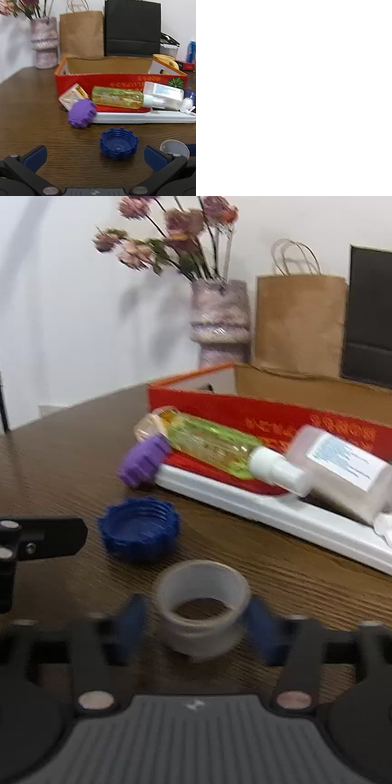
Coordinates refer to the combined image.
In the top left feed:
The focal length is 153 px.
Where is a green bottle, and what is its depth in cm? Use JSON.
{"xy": [117, 96], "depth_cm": 25.9}
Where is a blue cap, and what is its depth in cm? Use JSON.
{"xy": [118, 143], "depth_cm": 21.5}
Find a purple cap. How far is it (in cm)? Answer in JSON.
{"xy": [82, 113], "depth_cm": 25.1}
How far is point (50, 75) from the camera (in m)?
0.564
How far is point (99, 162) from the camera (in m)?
0.201
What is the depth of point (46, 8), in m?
0.612
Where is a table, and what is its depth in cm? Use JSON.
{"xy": [15, 115], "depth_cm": 30.5}
